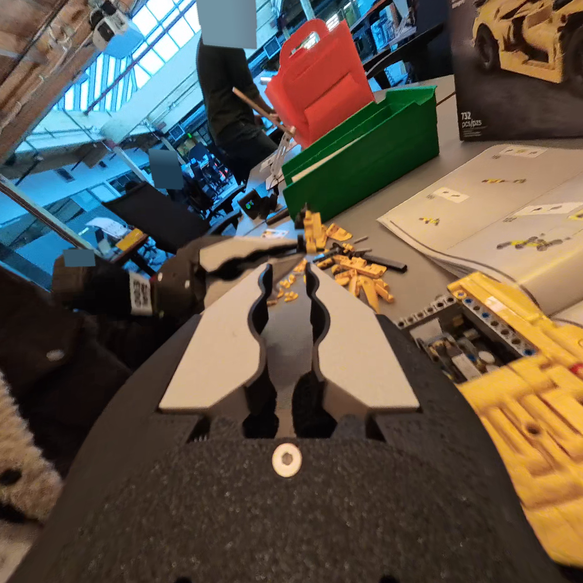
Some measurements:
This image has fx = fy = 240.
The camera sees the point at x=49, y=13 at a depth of 3.18 meters.
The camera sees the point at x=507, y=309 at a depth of 0.16 meters.
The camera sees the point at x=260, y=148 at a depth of 1.48 meters.
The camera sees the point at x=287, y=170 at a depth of 0.62 meters.
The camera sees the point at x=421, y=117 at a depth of 0.39 meters.
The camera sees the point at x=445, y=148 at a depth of 0.43 meters.
